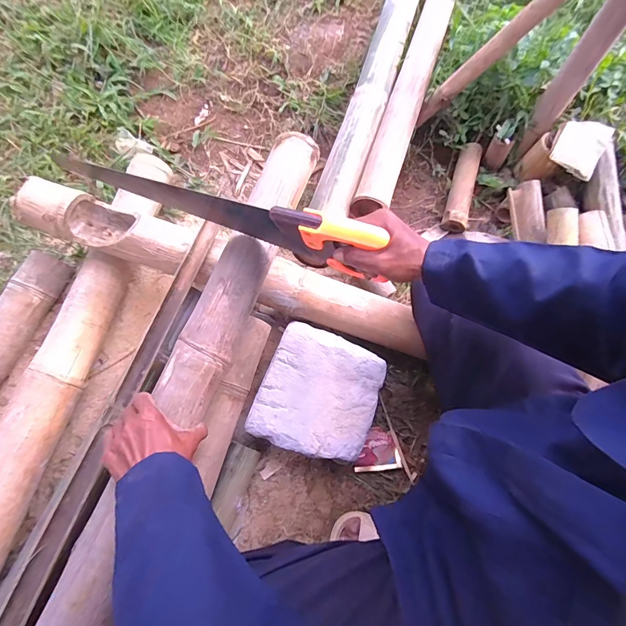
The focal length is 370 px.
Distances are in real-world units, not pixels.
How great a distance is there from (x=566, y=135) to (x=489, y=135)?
0.157m

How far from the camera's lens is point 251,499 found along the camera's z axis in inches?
24.97

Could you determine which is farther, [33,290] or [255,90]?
[255,90]

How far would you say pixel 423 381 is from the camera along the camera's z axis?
2.401ft

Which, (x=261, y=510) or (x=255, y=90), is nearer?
(x=261, y=510)

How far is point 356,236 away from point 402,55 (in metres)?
0.691

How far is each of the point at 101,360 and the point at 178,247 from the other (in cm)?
26.1

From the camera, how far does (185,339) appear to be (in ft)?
1.648

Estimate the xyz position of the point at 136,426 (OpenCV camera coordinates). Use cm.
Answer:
(-20.5, 13.2, 42.8)

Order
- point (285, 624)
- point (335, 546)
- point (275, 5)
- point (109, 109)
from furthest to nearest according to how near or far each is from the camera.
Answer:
point (275, 5), point (109, 109), point (335, 546), point (285, 624)

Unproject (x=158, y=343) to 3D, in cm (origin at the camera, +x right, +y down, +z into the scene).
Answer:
(-24.8, 5.0, 58.9)

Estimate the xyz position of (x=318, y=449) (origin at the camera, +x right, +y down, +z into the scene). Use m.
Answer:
(0.009, 0.218, 0.586)

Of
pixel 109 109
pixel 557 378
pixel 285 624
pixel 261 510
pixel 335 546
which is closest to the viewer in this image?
pixel 285 624

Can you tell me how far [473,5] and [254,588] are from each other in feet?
4.161

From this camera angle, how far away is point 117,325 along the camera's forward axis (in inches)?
27.83

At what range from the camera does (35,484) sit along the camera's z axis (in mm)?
551

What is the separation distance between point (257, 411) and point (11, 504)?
0.361 meters

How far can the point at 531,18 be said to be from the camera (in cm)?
64.0

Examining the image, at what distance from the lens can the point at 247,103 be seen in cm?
92.1

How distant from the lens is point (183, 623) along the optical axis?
25.4 centimetres

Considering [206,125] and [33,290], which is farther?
[206,125]

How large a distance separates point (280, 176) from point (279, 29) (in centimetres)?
65.4

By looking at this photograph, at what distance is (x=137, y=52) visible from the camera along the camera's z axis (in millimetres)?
920
